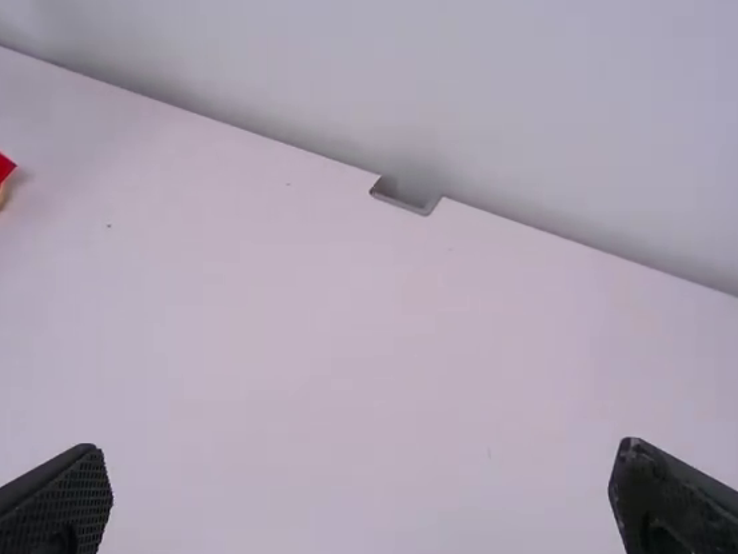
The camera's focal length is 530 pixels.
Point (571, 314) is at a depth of 0.404 m.
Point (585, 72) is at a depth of 0.368 m.
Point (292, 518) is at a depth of 0.317 m.
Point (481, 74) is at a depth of 0.410 m.
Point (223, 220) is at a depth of 0.485 m.
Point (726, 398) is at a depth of 0.355 m.
